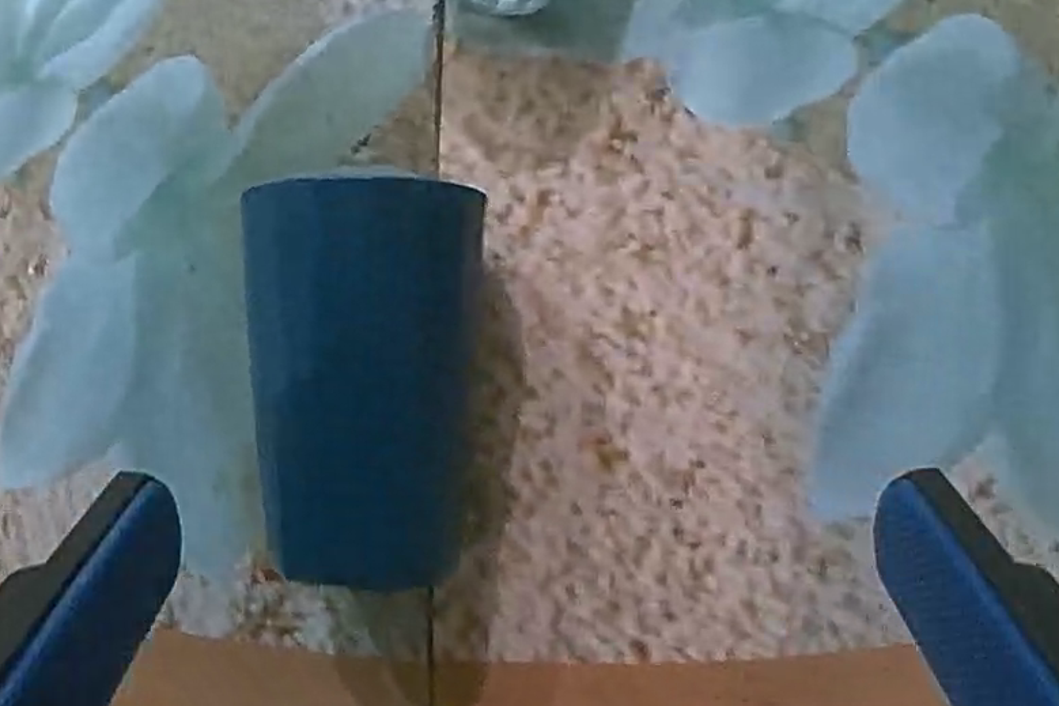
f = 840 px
<question>what is distance of the dark blue tapered plastic cup at [366, 384] to the camera
Use a full sentence.</question>
<answer>The distance from the camera to the dark blue tapered plastic cup at [366, 384] comes out to 21.8cm.</answer>
<question>Looking at the picture, what's the actual width of the dark blue tapered plastic cup at [366, 384]? Use a full sentence.</question>
<answer>The estimated width of the dark blue tapered plastic cup at [366, 384] is 6.4cm.</answer>
